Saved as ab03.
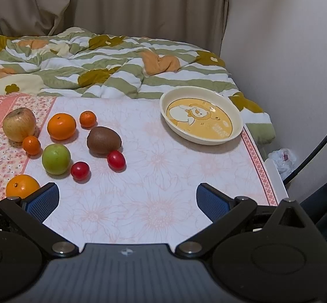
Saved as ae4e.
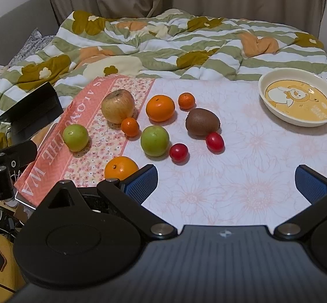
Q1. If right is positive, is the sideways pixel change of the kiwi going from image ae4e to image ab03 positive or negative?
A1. negative

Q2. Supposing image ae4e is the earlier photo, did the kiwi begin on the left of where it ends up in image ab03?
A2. no

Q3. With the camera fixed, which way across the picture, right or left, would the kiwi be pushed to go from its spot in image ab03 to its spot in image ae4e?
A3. right

